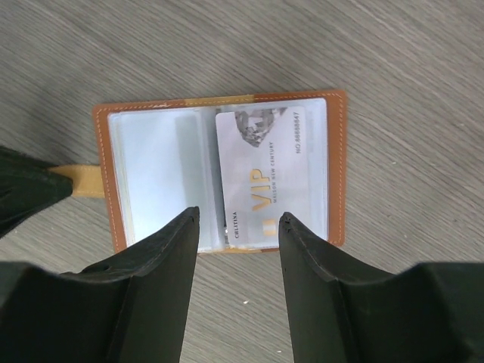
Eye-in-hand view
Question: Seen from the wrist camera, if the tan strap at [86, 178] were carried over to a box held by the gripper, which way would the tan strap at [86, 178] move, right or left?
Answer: right

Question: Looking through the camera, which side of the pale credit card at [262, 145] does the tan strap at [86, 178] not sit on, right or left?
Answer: right

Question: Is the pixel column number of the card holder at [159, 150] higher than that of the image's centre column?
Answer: no

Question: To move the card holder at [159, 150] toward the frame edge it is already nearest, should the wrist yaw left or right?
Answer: right

